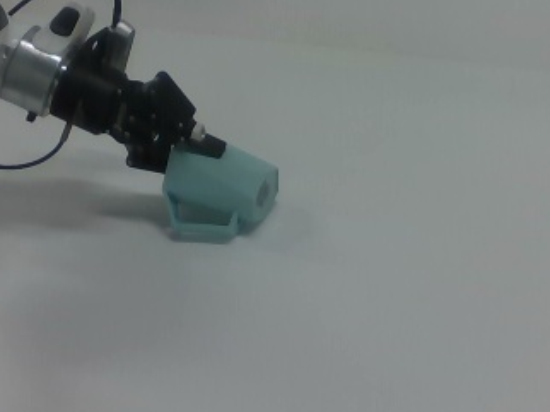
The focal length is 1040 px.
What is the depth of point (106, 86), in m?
1.07
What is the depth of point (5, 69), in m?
1.07
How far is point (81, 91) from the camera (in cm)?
107.0
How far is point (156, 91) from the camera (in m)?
1.06
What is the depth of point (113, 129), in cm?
111.3
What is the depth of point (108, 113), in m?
1.10
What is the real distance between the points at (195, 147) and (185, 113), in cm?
4.4
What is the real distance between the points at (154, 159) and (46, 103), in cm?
12.9
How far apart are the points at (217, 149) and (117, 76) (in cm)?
13.1
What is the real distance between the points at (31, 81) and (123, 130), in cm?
10.9
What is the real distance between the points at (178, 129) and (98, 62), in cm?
11.1
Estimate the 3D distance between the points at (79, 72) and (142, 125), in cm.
8.5
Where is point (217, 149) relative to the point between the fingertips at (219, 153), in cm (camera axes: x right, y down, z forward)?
-0.1, -0.4, -1.1
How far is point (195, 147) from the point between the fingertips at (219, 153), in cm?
2.6
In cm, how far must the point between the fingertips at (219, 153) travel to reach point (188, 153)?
3.3
